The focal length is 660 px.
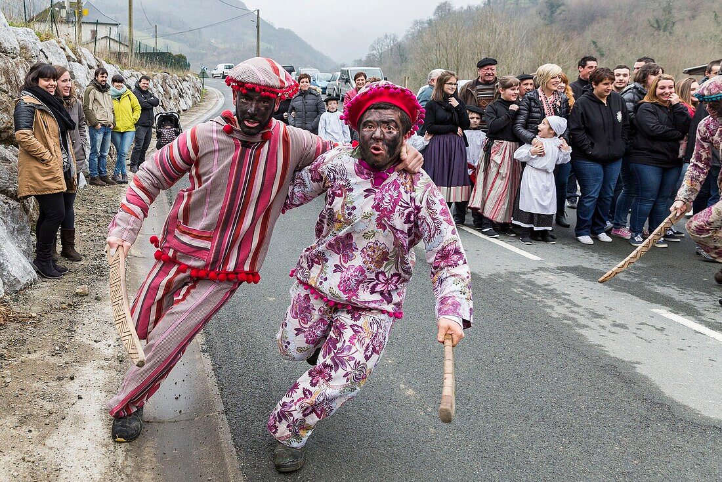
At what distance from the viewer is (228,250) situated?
129 inches

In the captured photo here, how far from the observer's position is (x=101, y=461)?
125 inches

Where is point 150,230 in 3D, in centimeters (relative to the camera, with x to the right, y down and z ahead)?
(-263, -13, 820)

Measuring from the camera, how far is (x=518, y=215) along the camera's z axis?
8.42m

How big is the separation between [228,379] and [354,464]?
49.5 inches

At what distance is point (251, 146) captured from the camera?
322 centimetres

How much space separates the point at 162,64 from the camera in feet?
113

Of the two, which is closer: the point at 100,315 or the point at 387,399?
the point at 387,399

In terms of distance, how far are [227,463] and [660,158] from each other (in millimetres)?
6869

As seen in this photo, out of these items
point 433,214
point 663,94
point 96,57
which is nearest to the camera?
point 433,214

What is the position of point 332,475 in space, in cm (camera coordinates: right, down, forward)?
(-14, 113, 317)

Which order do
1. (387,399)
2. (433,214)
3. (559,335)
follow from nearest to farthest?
(433,214)
(387,399)
(559,335)

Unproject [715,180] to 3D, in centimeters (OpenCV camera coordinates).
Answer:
(458, -79, 849)

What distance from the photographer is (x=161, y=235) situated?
341 centimetres

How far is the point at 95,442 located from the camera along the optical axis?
131 inches

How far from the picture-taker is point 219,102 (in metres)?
35.1

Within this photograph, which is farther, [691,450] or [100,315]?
[100,315]

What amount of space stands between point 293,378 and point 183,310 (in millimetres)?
1188

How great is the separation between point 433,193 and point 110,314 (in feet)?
10.7

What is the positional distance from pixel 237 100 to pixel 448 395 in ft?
5.90

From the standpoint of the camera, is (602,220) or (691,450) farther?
(602,220)

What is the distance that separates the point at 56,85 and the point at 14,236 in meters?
1.47

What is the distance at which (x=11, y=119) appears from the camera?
725cm
